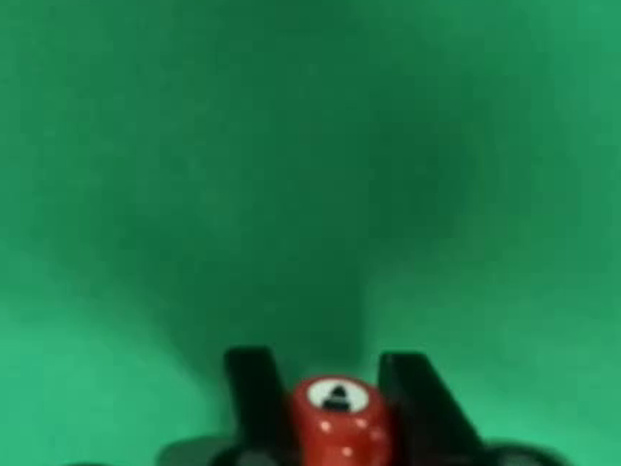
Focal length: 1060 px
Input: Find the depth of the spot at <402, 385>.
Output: ~0.158 metres
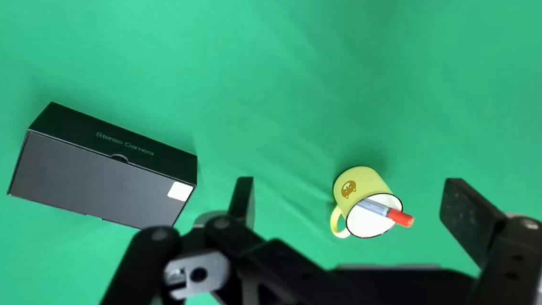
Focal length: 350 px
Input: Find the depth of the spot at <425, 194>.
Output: ~0.668 metres
